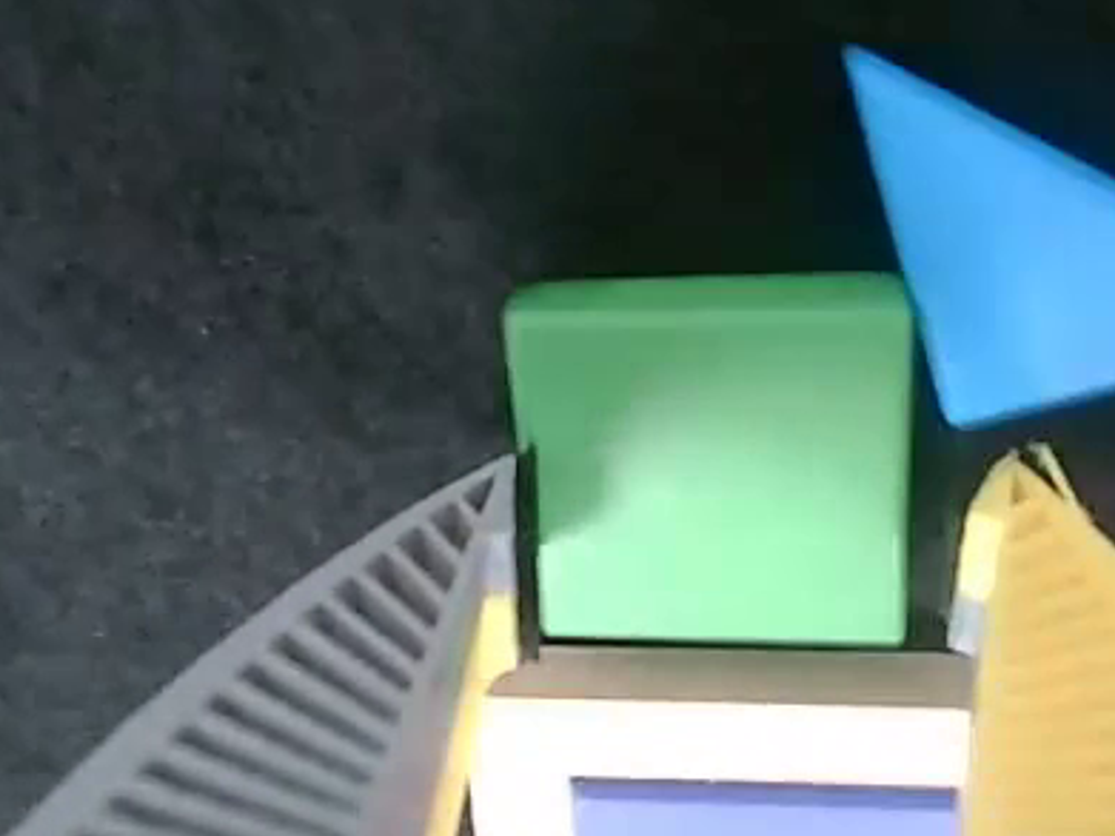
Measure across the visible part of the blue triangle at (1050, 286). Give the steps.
Actual size ≈ 2.4 cm
Edge pixels: (980, 422), (1108, 174)
Size in the image = sqrt((1108 - 980)^2 + (422 - 174)^2) = 279 px
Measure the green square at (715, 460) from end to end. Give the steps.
Actual size ≈ 3.3 cm
Edge pixels: (534, 460), (908, 460)
Size in the image = 908 - 534 = 374 px
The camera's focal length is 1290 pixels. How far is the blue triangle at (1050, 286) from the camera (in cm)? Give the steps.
Depth = focal length * actual size / size in the image = 1290 * 2.4 / 279 = 11.1 cm
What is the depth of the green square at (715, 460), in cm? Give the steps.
Depth = focal length * actual size / size in the image = 1290 * 3.3 / 374 = 11.4 cm
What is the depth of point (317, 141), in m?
0.119
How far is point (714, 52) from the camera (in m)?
0.113
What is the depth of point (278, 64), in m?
0.117
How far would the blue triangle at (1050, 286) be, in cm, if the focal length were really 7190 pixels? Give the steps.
Depth = focal length * actual size / size in the image = 7190 * 2.4 / 279 = 61.8 cm
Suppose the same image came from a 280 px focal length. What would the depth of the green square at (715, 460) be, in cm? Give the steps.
Depth = focal length * actual size / size in the image = 280 * 3.3 / 374 = 2.5 cm
